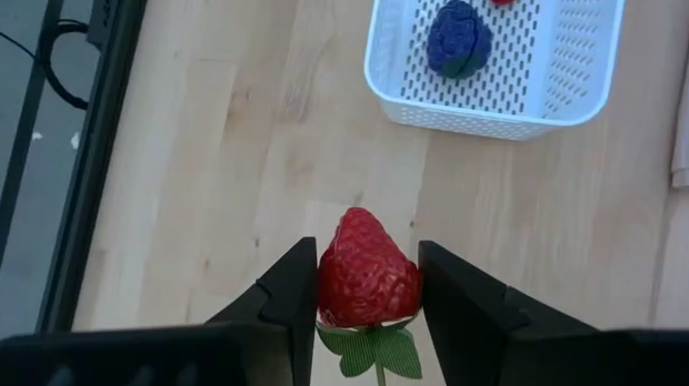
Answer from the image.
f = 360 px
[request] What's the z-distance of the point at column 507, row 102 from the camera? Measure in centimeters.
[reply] 30.2 centimeters, roughly.
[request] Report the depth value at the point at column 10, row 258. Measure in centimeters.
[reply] The camera is 130.5 centimeters from the point at column 10, row 258.
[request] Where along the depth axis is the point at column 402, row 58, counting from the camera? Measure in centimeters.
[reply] Close to 31.7 centimeters.
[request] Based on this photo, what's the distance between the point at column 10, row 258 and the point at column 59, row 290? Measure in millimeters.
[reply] About 1383 millimeters apart.
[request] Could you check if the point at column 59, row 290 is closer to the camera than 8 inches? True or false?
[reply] False
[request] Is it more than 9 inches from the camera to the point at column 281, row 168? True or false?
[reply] True
